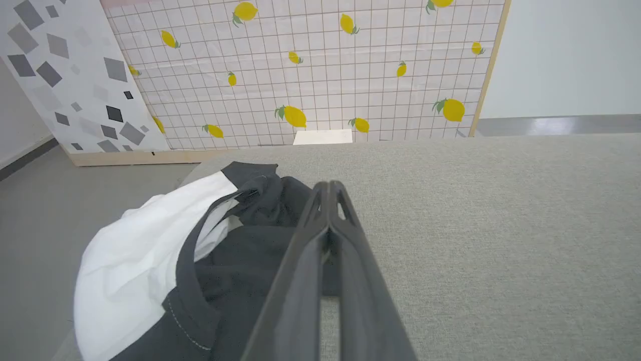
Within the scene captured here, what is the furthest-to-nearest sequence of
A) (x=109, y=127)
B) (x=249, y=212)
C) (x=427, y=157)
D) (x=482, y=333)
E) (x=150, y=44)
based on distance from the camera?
1. (x=109, y=127)
2. (x=150, y=44)
3. (x=427, y=157)
4. (x=249, y=212)
5. (x=482, y=333)

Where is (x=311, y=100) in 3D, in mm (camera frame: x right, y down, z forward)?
(-25, -258, 912)

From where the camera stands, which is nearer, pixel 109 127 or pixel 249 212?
pixel 249 212

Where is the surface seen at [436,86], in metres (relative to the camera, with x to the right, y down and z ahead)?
(0.409, -0.291, 0.848)

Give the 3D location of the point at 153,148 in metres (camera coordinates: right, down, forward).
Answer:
(-0.729, -0.096, 1.084)

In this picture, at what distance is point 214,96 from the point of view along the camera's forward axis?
92.3 cm

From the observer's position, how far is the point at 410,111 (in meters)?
0.91

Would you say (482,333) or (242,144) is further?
(242,144)

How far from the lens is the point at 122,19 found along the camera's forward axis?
0.78 meters

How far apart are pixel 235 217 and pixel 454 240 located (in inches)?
9.20

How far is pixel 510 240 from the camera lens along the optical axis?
245mm

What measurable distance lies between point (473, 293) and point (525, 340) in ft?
0.15

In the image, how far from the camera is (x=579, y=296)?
7.72 inches

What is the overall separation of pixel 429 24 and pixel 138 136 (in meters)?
1.20

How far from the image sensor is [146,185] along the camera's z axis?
1039 millimetres

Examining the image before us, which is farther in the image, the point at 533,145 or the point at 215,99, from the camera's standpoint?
the point at 215,99

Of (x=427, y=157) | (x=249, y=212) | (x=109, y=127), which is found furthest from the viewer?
(x=109, y=127)

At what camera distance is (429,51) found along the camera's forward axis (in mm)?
787

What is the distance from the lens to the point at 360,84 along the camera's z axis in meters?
0.87

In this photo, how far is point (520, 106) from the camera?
41.54 inches

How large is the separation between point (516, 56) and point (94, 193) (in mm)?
1821

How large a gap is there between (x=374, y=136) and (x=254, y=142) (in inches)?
19.09

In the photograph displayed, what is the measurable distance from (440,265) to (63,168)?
1724 mm
